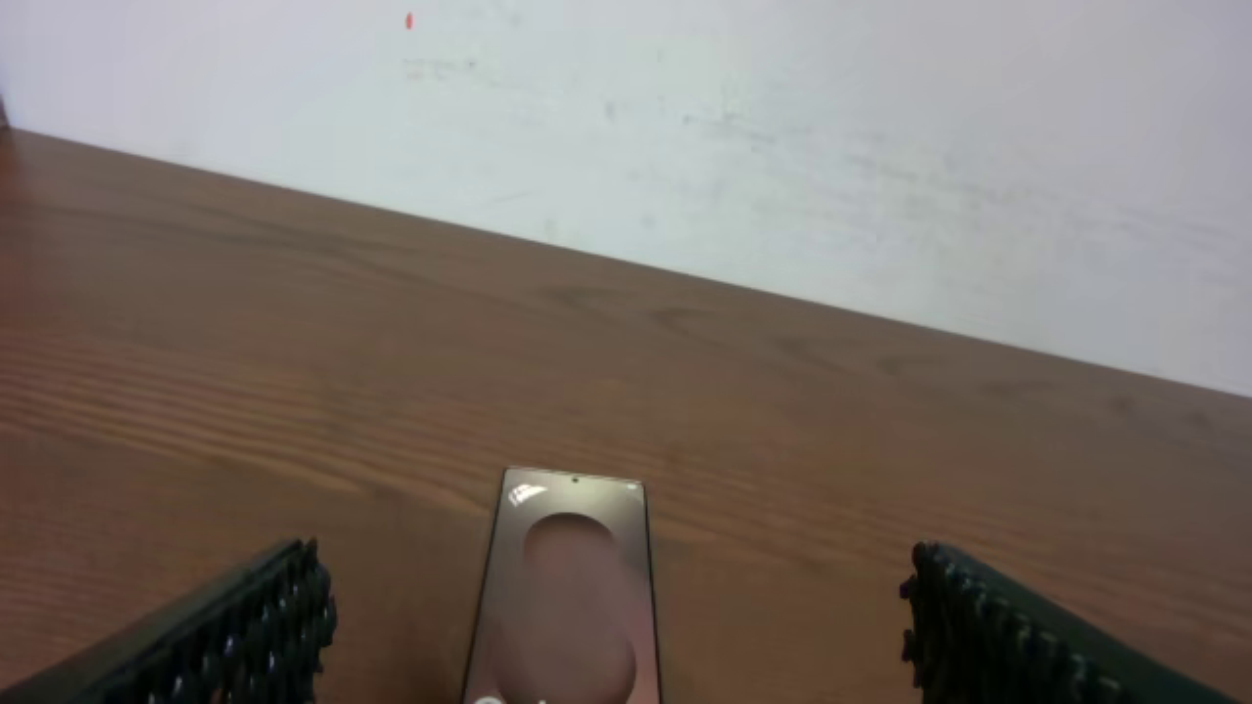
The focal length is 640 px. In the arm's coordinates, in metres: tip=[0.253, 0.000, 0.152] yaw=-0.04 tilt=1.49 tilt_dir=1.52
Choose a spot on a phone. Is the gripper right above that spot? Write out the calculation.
Phone: pixel (562, 652)
Where the gripper would land: below the image
Error right in the image ~ 0.009 m
Error up in the image ~ 0.097 m
Image right, in the arm's axes = (cos(yaw), sin(yaw)) = (cos(-0.04), sin(-0.04)) = (0.999, -0.040)
Image up, in the arm's axes = (-sin(yaw), cos(yaw)) = (0.040, 0.999)
Move = error right * image right + error up * image up = 0.009 * (0.999, -0.040) + 0.097 * (0.040, 0.999) = (0.013, 0.097) m
New position = tip + move = (0.253, 0.000) + (0.013, 0.097) = (0.266, 0.097) m
Length of the move = sqrt(0.013**2 + 0.097**2) = 0.098 m
Lined up (within 0.02 m)? 0.098 >= 0.02, so no
